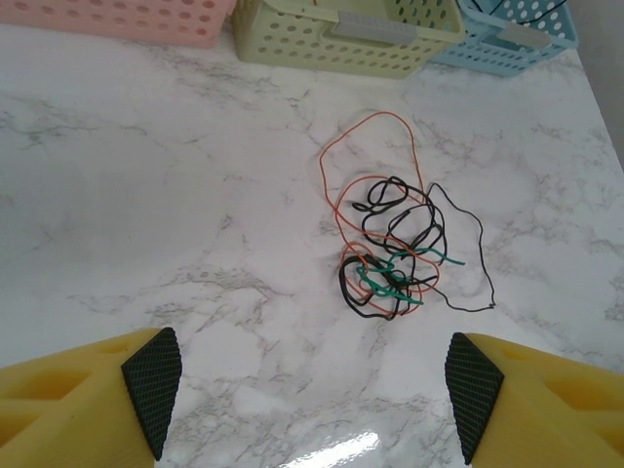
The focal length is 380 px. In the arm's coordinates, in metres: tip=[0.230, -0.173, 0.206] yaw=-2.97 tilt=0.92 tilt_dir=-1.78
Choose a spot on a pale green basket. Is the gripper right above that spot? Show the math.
Pale green basket: at (287, 33)
Where the gripper would land: (192, 354)
Offset right in the image ≈ 0.040 m
Offset up in the image ≈ 0.250 m
Image right, in the arm's axes = (cos(yaw), sin(yaw)) = (cos(-2.97), sin(-2.97)) = (-0.985, -0.171)
Image up, in the arm's axes = (-sin(yaw), cos(yaw)) = (0.171, -0.985)
Move = offset right × image right + offset up × image up = 0.040 × (-0.985, -0.171) + 0.250 × (0.171, -0.985) = (0.003, -0.253) m
Goal = tip + move = (0.230, -0.173) + (0.003, -0.253) = (0.233, -0.426) m
Length of the move = √(0.003² + (-0.253)²) = 0.253 m
Lined up (within 0.02 m)? 0.253 ≥ 0.02, so no
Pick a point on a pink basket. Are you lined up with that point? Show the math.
Pink basket: at (172, 21)
Where the gripper would land: (192, 354)
Offset right in the image ≈ -0.047 m
Offset up in the image ≈ 0.239 m
Image right, in the arm's axes = (cos(yaw), sin(yaw)) = (cos(-2.97), sin(-2.97)) = (-0.985, -0.171)
Image up, in the arm's axes = (-sin(yaw), cos(yaw)) = (0.171, -0.985)
Move = offset right × image right + offset up × image up = -0.047 × (-0.985, -0.171) + 0.239 × (0.171, -0.985) = (0.087, -0.227) m
Goal = tip + move = (0.230, -0.173) + (0.087, -0.227) = (0.317, -0.400) m
Length of the move = √(0.087² + (-0.227)²) = 0.243 m
Lined up (within 0.02 m)? 0.243 ≥ 0.02, so no
